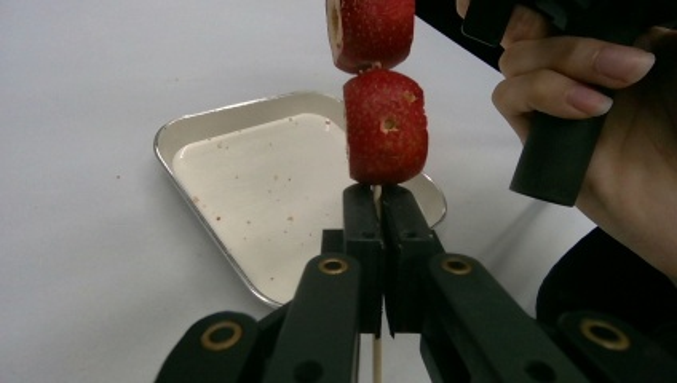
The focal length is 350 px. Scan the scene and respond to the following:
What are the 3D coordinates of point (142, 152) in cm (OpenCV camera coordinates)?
(-12.3, -2.5, 21.6)

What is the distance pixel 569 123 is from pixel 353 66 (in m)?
0.086

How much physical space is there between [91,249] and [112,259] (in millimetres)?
11

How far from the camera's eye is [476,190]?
0.287 m

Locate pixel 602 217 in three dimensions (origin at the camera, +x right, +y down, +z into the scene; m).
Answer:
(0.111, 0.011, 0.145)

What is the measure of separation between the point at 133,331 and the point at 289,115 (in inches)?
7.23

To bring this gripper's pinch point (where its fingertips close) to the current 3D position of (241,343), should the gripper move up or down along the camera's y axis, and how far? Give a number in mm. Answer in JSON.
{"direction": "down", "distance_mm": 17}

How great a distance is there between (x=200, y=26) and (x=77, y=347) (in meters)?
0.308

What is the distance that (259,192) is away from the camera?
21.7 centimetres

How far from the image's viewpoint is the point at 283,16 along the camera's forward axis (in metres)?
0.415

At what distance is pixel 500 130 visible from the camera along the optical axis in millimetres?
374

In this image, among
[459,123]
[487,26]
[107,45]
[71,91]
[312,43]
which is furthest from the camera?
[312,43]

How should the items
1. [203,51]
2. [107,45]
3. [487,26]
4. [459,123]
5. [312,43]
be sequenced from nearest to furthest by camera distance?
[487,26]
[107,45]
[203,51]
[459,123]
[312,43]

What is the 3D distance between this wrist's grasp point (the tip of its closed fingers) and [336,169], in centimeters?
14.0

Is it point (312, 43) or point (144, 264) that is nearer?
point (144, 264)

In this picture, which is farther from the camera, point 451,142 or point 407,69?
point 407,69

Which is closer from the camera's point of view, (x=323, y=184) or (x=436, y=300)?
(x=436, y=300)

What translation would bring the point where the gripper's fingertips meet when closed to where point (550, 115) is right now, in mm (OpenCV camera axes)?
(70, -36, 16)

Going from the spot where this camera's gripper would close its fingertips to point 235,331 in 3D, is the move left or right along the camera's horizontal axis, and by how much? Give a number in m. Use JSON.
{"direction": "left", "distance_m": 0.027}

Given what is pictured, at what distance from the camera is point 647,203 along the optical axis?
0.132 m

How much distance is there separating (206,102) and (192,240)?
4.98 inches

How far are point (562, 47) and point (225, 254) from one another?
163 mm

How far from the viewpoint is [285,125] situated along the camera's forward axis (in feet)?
0.884

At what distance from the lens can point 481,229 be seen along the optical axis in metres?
0.257

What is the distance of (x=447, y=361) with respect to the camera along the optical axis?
0.218 ft

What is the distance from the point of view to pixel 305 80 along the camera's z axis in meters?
0.330

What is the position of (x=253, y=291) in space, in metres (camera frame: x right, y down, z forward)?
(-0.039, 0.045, 0.156)
